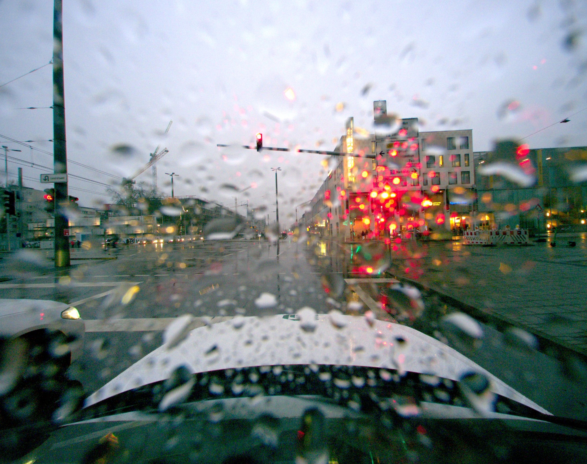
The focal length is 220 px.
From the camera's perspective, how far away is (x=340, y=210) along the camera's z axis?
55888 millimetres

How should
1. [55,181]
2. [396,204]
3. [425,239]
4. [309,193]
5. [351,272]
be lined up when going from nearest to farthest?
1. [351,272]
2. [55,181]
3. [425,239]
4. [396,204]
5. [309,193]

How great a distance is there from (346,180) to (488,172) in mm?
53907

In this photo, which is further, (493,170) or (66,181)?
(493,170)

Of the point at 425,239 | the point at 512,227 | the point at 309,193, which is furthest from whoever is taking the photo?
the point at 309,193

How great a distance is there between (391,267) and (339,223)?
4293 cm

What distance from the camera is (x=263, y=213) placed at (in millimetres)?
39609

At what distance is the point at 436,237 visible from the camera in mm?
23621

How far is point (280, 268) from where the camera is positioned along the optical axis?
30.3 feet

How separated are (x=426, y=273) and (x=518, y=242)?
13.0 meters

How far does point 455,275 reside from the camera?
6620mm

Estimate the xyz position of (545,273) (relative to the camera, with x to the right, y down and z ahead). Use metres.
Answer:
(6.87, 1.18, 6.10)

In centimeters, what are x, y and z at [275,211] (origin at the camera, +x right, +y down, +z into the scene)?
(-398, -337, 3989)

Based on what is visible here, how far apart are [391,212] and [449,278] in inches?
1772

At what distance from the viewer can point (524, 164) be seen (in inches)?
1853

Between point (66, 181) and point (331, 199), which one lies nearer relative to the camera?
point (66, 181)

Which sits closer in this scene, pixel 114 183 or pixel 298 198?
pixel 114 183

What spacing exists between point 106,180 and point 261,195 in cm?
2857

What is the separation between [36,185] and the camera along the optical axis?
982 centimetres

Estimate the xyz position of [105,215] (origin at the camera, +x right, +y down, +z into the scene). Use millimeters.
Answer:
(-41802, -3220, 47750)

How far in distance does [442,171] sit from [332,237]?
46.8 meters

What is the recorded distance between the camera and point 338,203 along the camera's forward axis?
51.1 m

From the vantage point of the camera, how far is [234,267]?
9.28m
